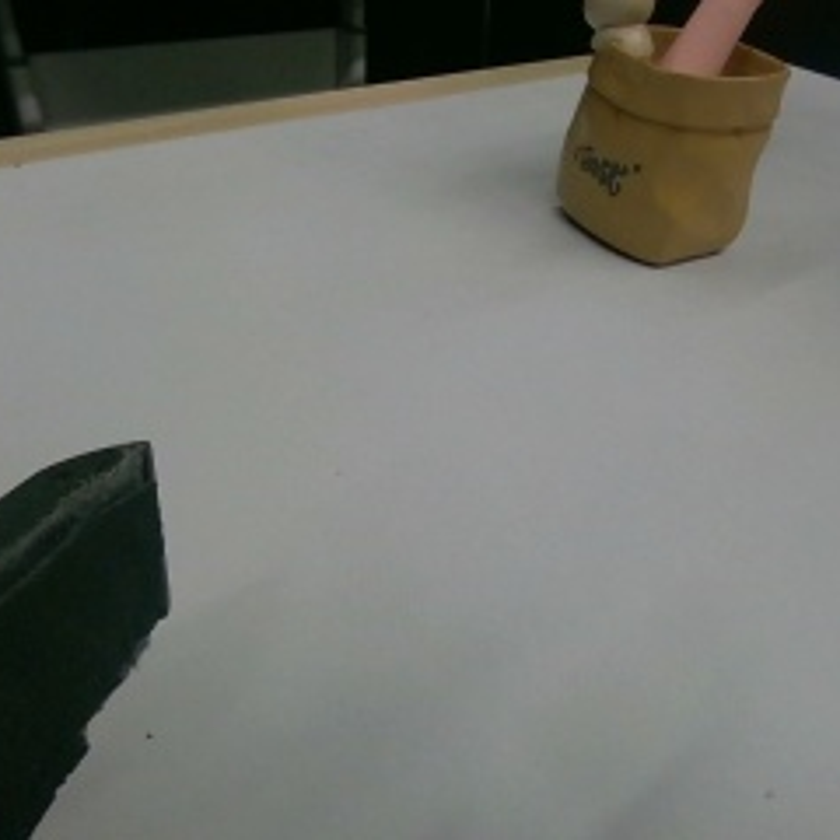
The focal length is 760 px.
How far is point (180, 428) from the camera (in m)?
0.216
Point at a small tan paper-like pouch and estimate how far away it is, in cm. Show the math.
Pixel: (670, 131)
Endpoints: (576, 117), (750, 171)
Size in the image = √((750 - 576)² + (171 - 117)²) = 182 px
True size ≈ 7.4 cm
Distance from the camera = focal length · true size / size in the image = 760 · 7.4 / 182 = 30.9 cm
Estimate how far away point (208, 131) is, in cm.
45.3
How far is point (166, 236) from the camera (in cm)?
30.3
